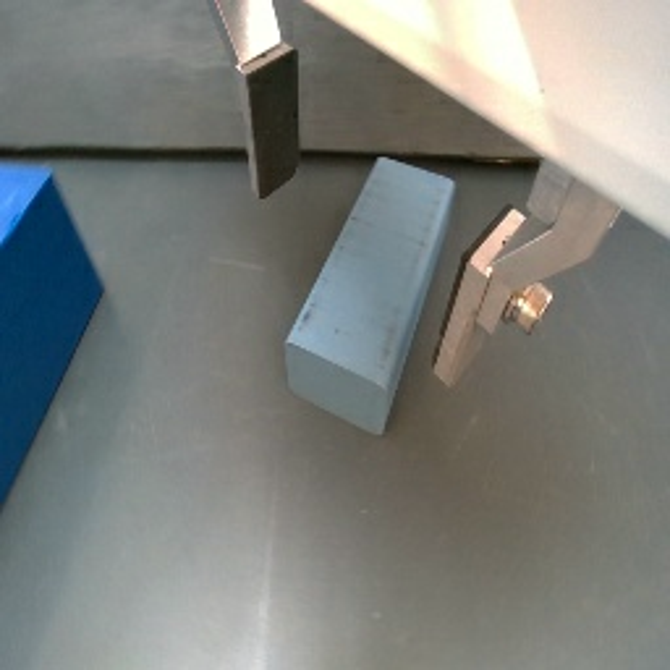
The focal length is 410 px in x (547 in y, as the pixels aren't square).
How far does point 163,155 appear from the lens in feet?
0.840

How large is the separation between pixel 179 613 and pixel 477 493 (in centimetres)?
10.6

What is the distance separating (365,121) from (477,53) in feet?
0.584

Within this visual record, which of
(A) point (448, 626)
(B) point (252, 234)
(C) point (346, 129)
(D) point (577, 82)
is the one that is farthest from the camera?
(C) point (346, 129)

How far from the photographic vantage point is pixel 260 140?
15.6 cm

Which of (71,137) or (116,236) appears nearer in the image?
(116,236)

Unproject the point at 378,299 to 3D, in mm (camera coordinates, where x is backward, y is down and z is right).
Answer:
(-159, -11, 20)

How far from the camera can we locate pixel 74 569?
0.447 feet

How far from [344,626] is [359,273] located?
96mm

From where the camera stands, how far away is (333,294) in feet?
0.527

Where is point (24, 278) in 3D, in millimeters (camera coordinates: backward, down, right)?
(-152, -17, -113)

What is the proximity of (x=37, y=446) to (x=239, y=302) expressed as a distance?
0.092m

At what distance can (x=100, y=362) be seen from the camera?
17.8 cm

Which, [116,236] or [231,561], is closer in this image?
[231,561]

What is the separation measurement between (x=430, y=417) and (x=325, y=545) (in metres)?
0.056

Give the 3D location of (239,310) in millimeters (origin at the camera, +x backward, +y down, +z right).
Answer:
(-192, -10, -41)

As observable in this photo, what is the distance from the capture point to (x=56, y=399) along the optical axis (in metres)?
0.169

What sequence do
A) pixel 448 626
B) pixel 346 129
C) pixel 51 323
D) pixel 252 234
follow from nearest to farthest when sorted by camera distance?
pixel 448 626 → pixel 51 323 → pixel 252 234 → pixel 346 129

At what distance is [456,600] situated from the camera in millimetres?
130

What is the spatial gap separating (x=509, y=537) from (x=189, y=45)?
250 millimetres

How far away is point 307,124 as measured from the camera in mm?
241

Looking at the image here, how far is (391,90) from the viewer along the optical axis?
0.773 feet

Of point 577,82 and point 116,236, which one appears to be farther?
point 116,236
